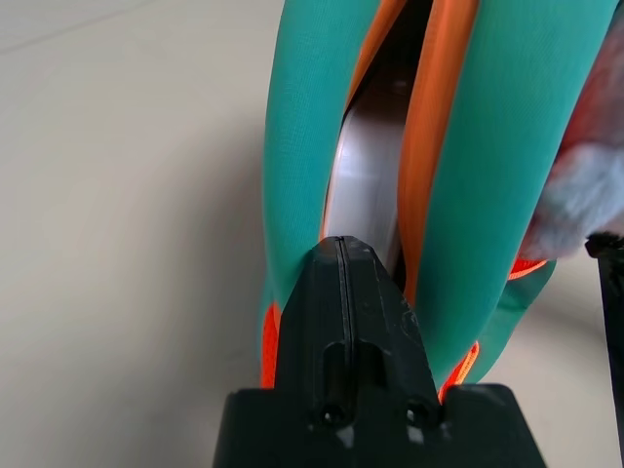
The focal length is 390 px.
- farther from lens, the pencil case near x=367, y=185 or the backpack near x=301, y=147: pencil case
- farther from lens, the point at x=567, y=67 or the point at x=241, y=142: point at x=241, y=142
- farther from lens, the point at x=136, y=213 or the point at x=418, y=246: point at x=136, y=213
